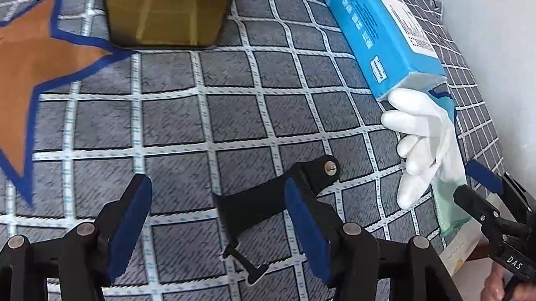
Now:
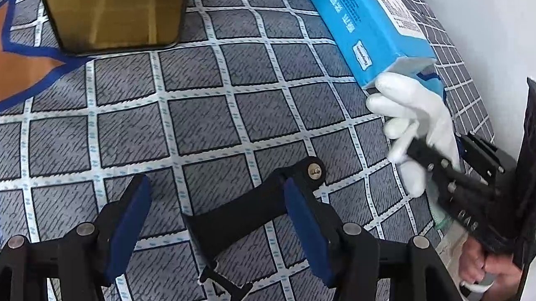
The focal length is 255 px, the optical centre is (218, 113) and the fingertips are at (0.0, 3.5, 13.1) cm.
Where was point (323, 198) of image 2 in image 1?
[336, 194]
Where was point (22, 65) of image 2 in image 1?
[70, 51]
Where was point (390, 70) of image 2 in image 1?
[403, 84]
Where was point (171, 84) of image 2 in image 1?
[209, 81]
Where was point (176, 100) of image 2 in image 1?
[213, 94]
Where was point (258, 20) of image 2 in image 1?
[287, 32]
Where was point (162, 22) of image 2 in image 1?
[203, 27]
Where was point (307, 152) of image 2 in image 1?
[324, 151]
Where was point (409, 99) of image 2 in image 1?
[419, 112]
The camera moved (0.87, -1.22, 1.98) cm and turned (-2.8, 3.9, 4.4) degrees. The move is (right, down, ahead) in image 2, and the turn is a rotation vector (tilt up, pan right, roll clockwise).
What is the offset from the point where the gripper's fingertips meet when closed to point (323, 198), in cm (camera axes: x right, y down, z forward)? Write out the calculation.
In image 1: (336, 194)
Lens distortion: noticeable, but triangulation still works here
Without the rotation = (336, 194) rotated by (2.8, -3.9, -4.4) degrees = (319, 170)
Shift in y = 170 - 198 = -28 px
Pixels from centre = 170 - 113 = 57 px
Depth = (focal length * move down - pixels from centre * move ahead) / shift = (255 * (-1.22) - 57 * 1.98) / (-28) = (-311.1 - 112.86) / (-28) = -423.96 / (-28) = 15.1 cm
Right of the camera: about 6.9 cm
Down from the camera: about 5.6 cm
Offset = (right, down, depth) - fingertips = (6.9, 5.6, 15.1) - (0.0, 3.5, 13.1) = (6.9, 2.1, 2.0) cm
Between the fingers? no
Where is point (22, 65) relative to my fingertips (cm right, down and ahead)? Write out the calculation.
In image 1: (70, 51)
Lens distortion: too large to triangulate
Depth: about 13.2 cm
Right of the camera: about -13.2 cm
Down from the camera: about -3.3 cm
Offset = (right, down, depth) - fingertips = (-13.2, -3.3, 13.2) - (0.0, 3.5, 13.1) = (-13.2, -6.8, 0.1) cm
Between the fingers? no
